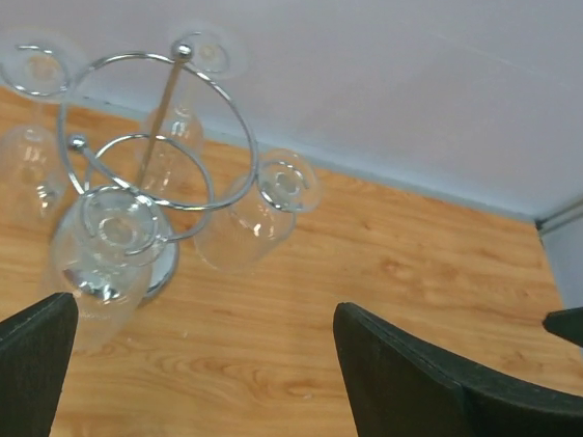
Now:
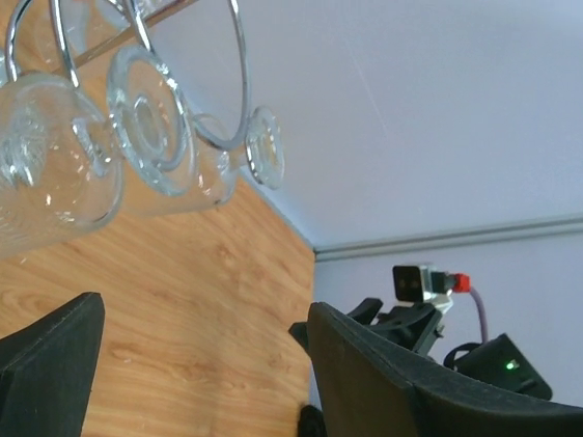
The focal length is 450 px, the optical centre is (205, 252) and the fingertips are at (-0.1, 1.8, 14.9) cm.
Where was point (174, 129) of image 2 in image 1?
[134, 225]
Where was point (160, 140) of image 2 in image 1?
[132, 233]
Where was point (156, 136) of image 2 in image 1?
[129, 232]
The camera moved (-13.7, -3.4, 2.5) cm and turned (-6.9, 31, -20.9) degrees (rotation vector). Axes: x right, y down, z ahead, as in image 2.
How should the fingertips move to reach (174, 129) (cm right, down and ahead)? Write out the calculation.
Match in image 1: (134, 225)
Lens distortion: small
With the camera's turn undone = (134, 225) rotated by (6.9, -31, 20.9) degrees = (-137, 70)
Parallax in x = -137 - 174 = -311 px
Pixels from centre = -137 - 205 = -342 px
Depth = (focal length × move right - pixels from centre × move ahead) / parallax = (450 × (-13.7) - (-342) × 2.5) / (-311) = (-6165 - (-855)) / (-311) = -5310 / (-311) = 17.1 cm
Right of the camera = (x - centre x) × depth / focal length = (174 - 205) × 17.1 / 450 = -1.2 cm
Down from the camera = (y - centre y) × depth / focal length = (129 - 252) × 17.1 / 450 = -4.7 cm
From the fingertips = (right, down, depth) - fingertips = (-1.2, -4.7, 17.1) - (-0.1, 1.8, 14.9) = (-1.1, -6.5, 2.2) cm
If I closed now, would that point be between the fingertips? no
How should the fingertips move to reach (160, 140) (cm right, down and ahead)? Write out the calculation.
Match in image 1: (132, 233)
Lens distortion: small
With the camera's turn undone = (132, 233) rotated by (6.9, -31, 20.9) degrees = (-144, 78)
Parallax in x = -144 - 160 = -304 px
Pixels from centre = -144 - 205 = -349 px
Depth = (focal length × move right - pixels from centre × move ahead) / parallax = (450 × (-13.7) - (-349) × 2.5) / (-304) = (-6165 - (-872.5)) / (-304) = -5292.5 / (-304) = 17.4 cm
Right of the camera = (x - centre x) × depth / focal length = (160 - 205) × 17.4 / 450 = -1.7 cm
Down from the camera = (y - centre y) × depth / focal length = (140 - 252) × 17.4 / 450 = -4.3 cm
From the fingertips = (right, down, depth) - fingertips = (-1.7, -4.3, 17.4) - (-0.1, 1.8, 14.9) = (-1.6, -6.1, 2.5) cm
If I closed now, would that point be between the fingertips? no
